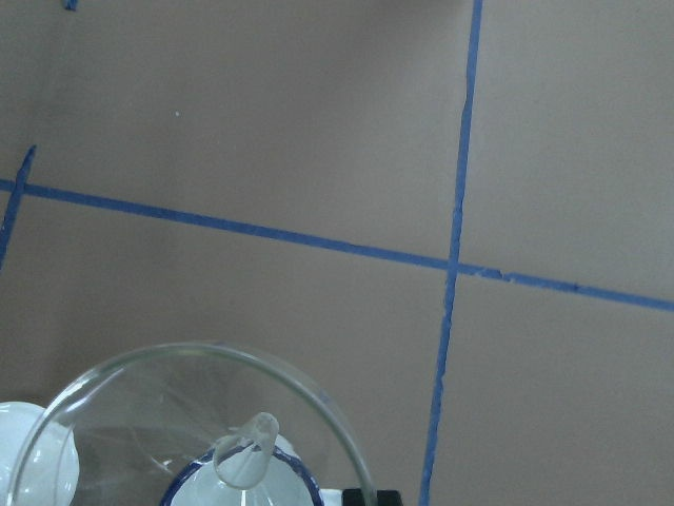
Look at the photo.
<question>Would you say the spot at (254, 312) or the spot at (392, 26) is farther from the camera?
a: the spot at (392, 26) b: the spot at (254, 312)</question>
<answer>a</answer>
<question>I want to know how far the spot at (609, 436) is from the camera.
a: 48 cm b: 28 cm</question>
<answer>a</answer>
<question>What's the camera's distance to the spot at (521, 472)?
a: 46 cm b: 17 cm c: 75 cm d: 28 cm</question>
<answer>a</answer>
<question>the depth at the spot at (283, 59)?
a: 48 cm b: 33 cm</question>
<answer>a</answer>
